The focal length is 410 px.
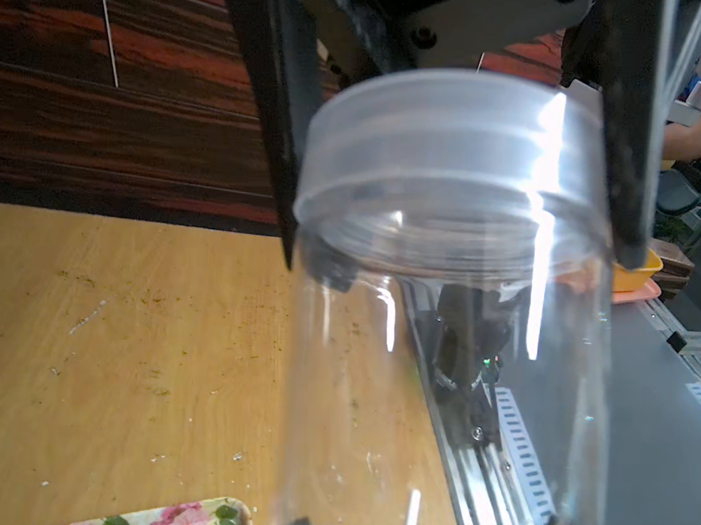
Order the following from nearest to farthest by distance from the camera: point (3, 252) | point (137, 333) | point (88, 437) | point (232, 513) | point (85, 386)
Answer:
point (232, 513) → point (88, 437) → point (85, 386) → point (137, 333) → point (3, 252)

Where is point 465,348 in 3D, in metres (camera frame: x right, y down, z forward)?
(0.020, 0.014, 0.068)

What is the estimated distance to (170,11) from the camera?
543mm

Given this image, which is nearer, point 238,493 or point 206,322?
point 238,493

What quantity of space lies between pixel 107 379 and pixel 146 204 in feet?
0.99

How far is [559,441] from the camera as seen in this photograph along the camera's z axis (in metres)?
0.06

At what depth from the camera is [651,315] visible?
0.74 m

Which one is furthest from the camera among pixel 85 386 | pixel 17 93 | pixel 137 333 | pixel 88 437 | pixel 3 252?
pixel 17 93

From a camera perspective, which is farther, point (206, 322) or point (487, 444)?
point (206, 322)

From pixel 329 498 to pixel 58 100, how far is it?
2.150 ft

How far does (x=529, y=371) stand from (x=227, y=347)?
1.515 ft

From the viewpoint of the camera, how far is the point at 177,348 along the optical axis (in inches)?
18.78

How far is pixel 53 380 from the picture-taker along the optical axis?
16.73 inches

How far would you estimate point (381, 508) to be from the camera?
6.4 centimetres

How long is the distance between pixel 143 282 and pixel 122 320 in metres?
0.06

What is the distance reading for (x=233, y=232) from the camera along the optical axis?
657 mm

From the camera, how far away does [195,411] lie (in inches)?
16.58

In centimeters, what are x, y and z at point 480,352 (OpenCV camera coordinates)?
(2.3, 1.5, 6.7)

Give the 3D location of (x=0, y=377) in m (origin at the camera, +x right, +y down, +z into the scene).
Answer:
(-0.306, 0.099, 0.419)

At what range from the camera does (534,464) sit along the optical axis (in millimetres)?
62

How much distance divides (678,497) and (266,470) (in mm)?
492

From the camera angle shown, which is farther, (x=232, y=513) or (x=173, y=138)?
(x=173, y=138)

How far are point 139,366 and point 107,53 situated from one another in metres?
0.35
